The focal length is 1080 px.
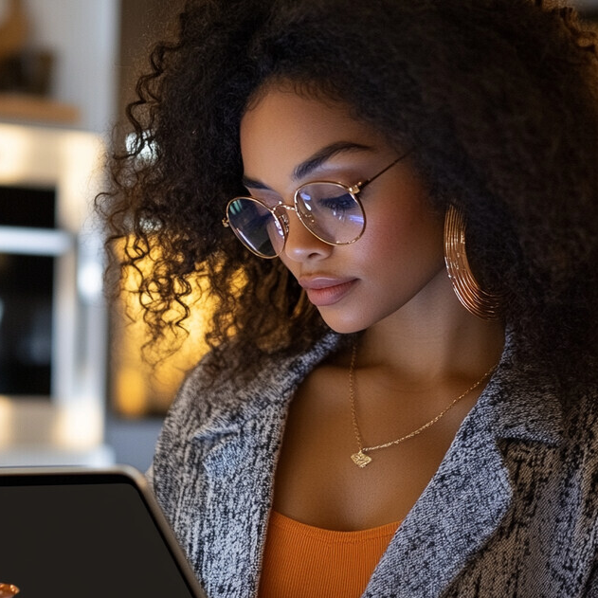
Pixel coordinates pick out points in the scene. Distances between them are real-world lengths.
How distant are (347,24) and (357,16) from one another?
0.01 m

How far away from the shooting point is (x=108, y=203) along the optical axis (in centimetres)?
139

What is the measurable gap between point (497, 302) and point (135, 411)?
1.96m

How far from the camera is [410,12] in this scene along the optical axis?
979 millimetres

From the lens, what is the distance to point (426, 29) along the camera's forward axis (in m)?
0.97

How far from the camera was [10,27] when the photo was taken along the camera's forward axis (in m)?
2.96

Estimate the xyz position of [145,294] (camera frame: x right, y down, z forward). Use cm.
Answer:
(-20, -1, 139)

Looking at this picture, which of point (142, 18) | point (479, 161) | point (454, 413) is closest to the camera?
point (479, 161)

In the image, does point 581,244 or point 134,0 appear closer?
point 581,244

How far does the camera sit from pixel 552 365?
1.11m

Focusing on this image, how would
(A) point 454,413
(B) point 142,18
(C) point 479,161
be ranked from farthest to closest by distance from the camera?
(B) point 142,18, (A) point 454,413, (C) point 479,161

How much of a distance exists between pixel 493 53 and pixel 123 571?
0.56m

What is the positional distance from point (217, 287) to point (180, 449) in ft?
0.73

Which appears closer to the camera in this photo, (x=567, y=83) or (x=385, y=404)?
(x=567, y=83)

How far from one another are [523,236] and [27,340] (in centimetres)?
217

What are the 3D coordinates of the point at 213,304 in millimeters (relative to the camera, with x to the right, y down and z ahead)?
(-110, 7, 1398)

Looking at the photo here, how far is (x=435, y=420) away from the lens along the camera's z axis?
1187 millimetres

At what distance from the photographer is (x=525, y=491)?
1057mm

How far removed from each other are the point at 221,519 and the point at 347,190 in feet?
1.31

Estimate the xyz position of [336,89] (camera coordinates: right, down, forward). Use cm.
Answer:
(4, -20, 104)

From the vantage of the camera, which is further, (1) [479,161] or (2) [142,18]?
(2) [142,18]

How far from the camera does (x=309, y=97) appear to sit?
3.46 ft

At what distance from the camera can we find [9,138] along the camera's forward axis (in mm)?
2943
